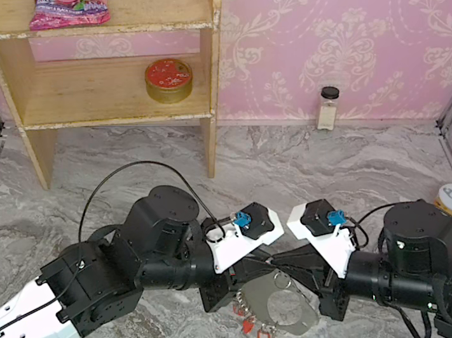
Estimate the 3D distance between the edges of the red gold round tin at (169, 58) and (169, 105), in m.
0.105
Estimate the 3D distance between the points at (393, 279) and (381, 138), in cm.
75.9
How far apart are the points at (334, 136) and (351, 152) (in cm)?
6.2
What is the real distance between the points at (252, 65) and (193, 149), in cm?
24.9
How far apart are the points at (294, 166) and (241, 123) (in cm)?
19.6
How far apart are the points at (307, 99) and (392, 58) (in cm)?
21.7
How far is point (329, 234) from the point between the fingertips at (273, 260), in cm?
12.9
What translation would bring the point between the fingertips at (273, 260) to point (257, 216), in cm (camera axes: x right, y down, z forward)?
-3.6, -7.0, -11.5
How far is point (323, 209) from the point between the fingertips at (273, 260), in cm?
14.0
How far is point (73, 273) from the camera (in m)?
0.471
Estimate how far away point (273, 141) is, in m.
1.205
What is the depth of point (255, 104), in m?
1.234
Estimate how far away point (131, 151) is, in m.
1.180
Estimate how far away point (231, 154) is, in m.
1.173
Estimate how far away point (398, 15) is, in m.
1.032
